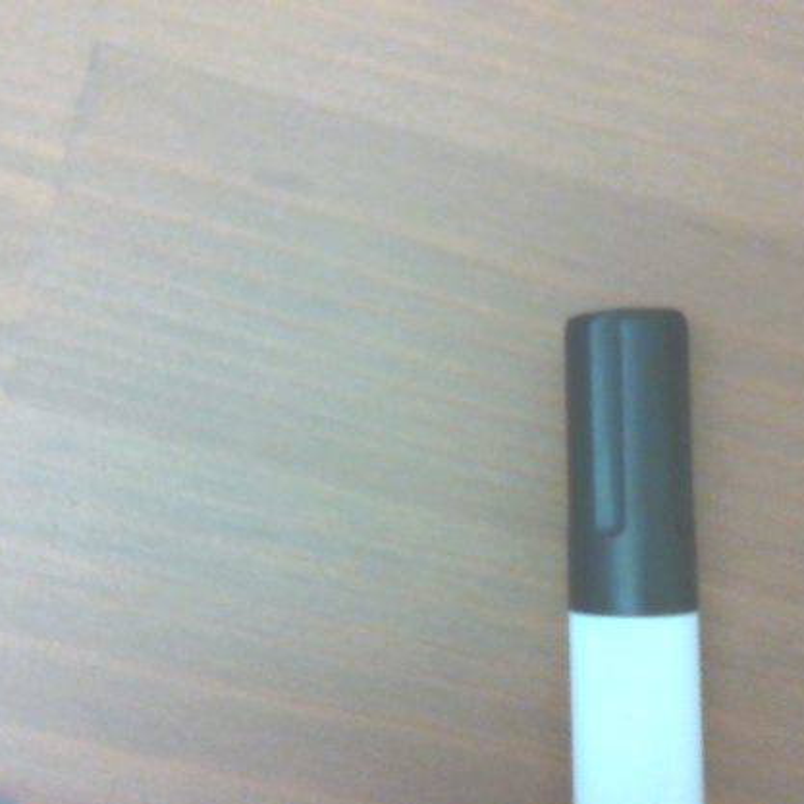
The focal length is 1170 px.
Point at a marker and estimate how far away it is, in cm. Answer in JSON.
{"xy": [635, 666], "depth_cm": 13.5}
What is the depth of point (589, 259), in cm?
15.1
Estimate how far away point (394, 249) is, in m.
0.150
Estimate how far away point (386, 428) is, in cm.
15.1
